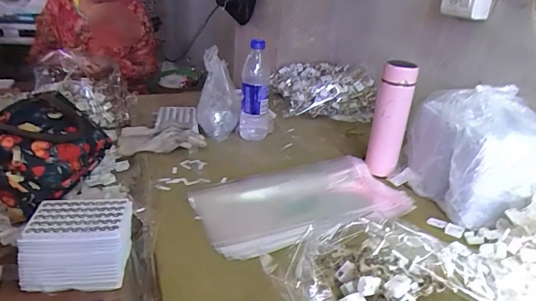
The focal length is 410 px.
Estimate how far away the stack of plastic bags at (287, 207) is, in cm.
71.0
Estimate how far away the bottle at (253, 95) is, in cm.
91.8
